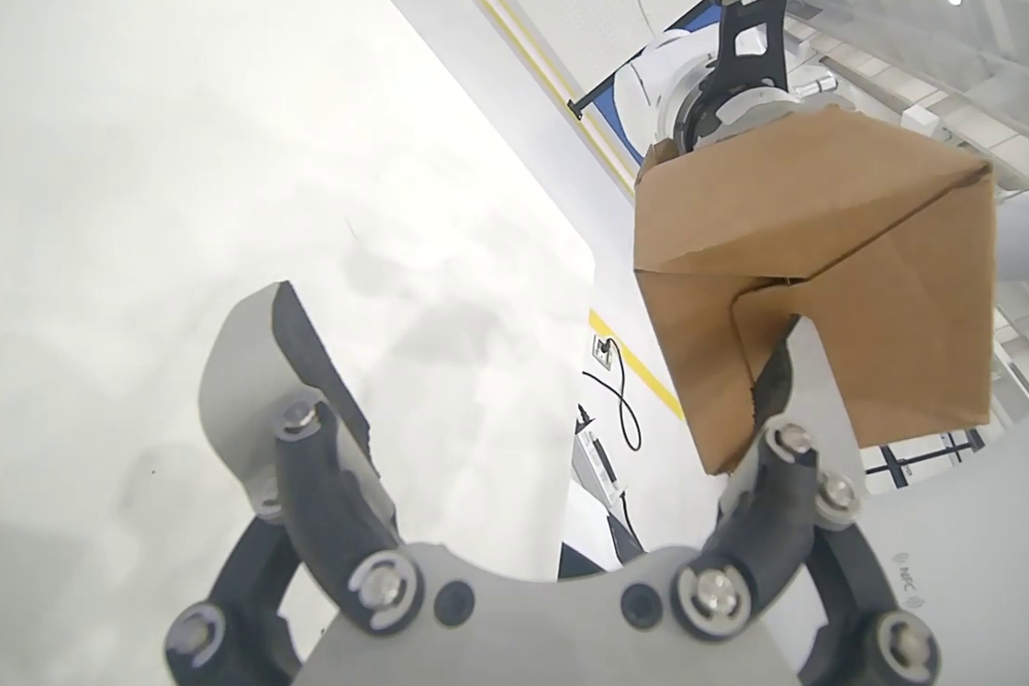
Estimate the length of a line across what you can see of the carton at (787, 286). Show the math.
Physical size ≈ 8.2 cm
Endpoints: (648, 311), (994, 251)
Apparent size = sqrt((994 - 648)^2 + (311 - 251)^2) = 351 px
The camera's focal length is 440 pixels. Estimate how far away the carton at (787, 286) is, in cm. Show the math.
Depth = focal length * physical size / apparent size = 440 * 8.2 / 351 = 10.3 cm
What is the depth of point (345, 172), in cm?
36.9
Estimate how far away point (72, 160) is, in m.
0.214
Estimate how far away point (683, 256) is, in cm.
10.8
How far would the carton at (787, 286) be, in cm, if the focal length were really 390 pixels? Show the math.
Depth = focal length * physical size / apparent size = 390 * 8.2 / 351 = 9.1 cm
